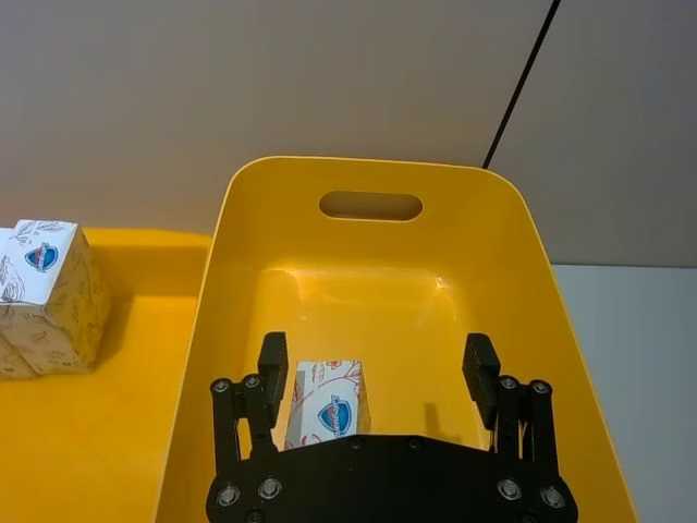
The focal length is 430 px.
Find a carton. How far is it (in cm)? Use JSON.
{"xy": [330, 400], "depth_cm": 21.5}
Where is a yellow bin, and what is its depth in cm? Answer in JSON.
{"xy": [378, 262], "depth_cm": 38.5}
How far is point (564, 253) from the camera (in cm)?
39.5
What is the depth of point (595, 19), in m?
0.23
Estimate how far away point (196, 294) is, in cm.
35.1
